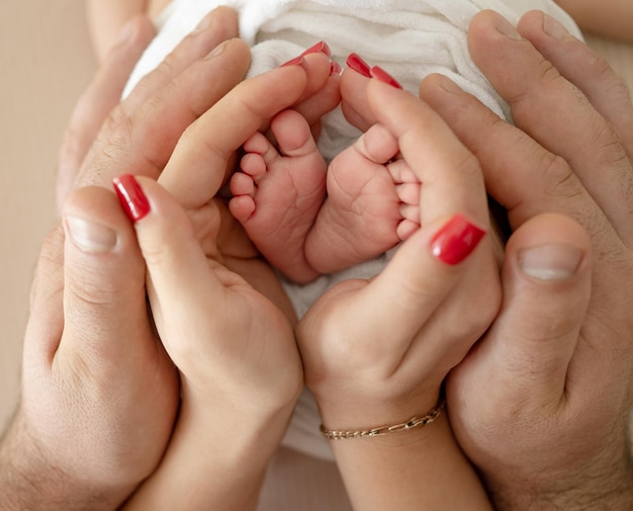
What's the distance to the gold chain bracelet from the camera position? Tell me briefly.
Around 47.4 centimeters.
